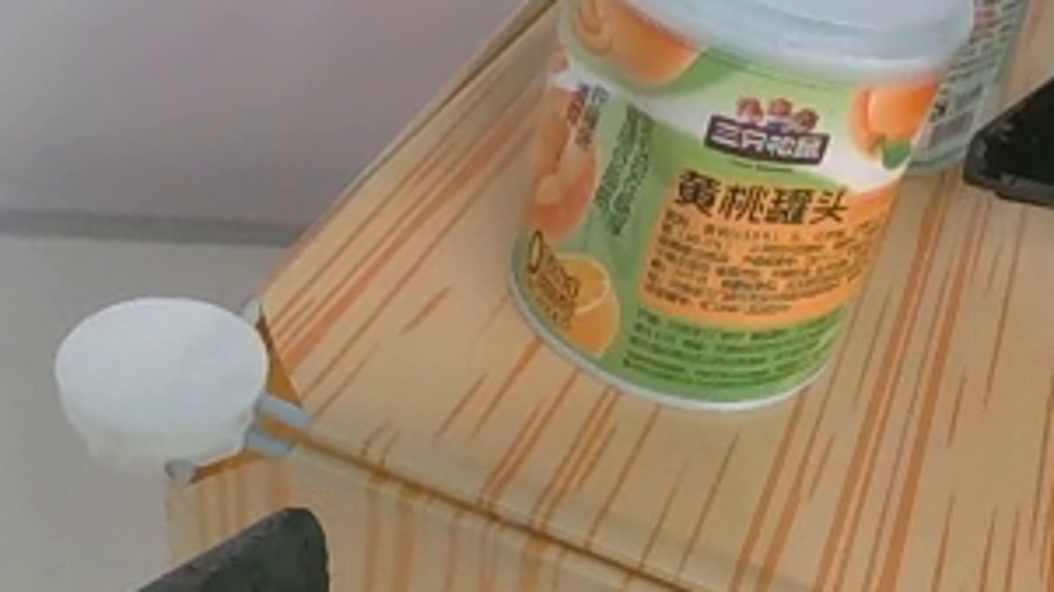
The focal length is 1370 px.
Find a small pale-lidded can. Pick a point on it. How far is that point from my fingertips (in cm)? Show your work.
Where the fingertips would meet: at (711, 544), depth ≈ 14.9 cm
Small pale-lidded can: at (765, 22), depth ≈ 22.8 cm
Forward = object depth - fingertip depth = 22.8 - 14.9 = 7.9 cm
Right of the fingertips ≈ 0.8 cm
Down from the fingertips ≈ -7.7 cm
Straight-line distance = √(forward² + right² + down²) = √(7.9² + 0.8² + (-7.7)²) = 11.1 cm
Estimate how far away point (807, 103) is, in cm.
23.4
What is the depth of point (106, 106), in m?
0.675
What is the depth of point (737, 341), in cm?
26.8
